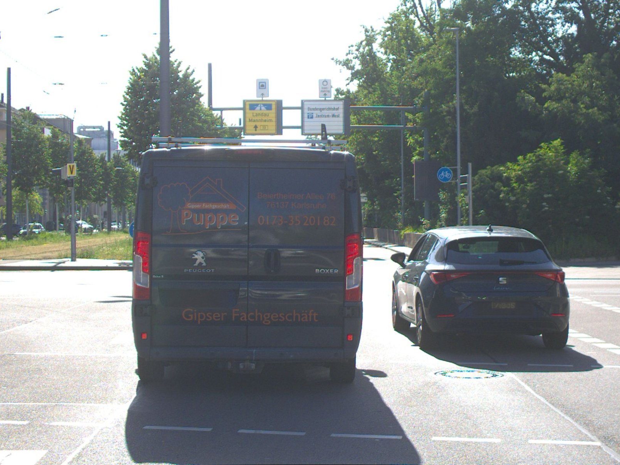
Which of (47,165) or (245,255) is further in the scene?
(47,165)

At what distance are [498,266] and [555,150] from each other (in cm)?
3352

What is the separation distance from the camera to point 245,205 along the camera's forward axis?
11.3m

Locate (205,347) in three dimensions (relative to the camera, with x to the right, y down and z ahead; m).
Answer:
(-0.89, 0.97, 11.31)

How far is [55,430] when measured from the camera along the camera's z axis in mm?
9663

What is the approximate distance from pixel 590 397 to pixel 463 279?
10.9ft

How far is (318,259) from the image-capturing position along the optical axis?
11314 millimetres

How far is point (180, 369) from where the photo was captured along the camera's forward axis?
11441 mm

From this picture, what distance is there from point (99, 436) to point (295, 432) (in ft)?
4.66

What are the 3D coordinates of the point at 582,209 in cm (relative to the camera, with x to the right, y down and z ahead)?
(960, -79, 4679)

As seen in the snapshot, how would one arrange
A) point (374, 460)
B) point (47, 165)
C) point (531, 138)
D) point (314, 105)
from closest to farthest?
1. point (374, 460)
2. point (531, 138)
3. point (314, 105)
4. point (47, 165)

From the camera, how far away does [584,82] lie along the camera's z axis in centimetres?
5155

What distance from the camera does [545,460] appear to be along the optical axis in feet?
29.2

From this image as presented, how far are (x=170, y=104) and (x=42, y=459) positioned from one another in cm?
3934

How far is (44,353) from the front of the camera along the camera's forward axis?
15030 mm

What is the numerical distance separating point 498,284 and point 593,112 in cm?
3753

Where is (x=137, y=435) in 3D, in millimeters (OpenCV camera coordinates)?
(-1234, 1441, 9504)

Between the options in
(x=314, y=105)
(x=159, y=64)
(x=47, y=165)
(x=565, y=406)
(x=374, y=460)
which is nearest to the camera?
(x=374, y=460)

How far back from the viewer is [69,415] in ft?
33.7

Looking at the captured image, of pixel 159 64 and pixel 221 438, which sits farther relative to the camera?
pixel 159 64

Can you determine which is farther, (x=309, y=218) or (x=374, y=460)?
(x=309, y=218)

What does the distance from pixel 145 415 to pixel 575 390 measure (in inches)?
156

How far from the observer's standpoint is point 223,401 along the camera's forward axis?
36.8 ft
